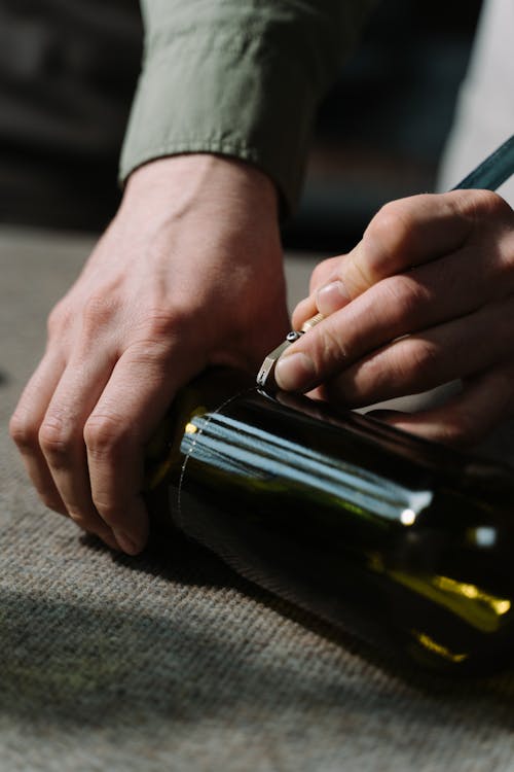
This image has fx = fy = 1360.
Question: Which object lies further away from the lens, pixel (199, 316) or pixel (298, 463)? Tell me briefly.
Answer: Pixel (199, 316), I'd say.

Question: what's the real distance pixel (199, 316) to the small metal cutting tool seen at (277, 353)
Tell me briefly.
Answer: Roughly 4.8 cm in a straight line.

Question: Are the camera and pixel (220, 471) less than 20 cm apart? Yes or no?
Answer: no

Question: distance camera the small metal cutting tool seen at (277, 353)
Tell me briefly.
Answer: Around 54.7 cm.

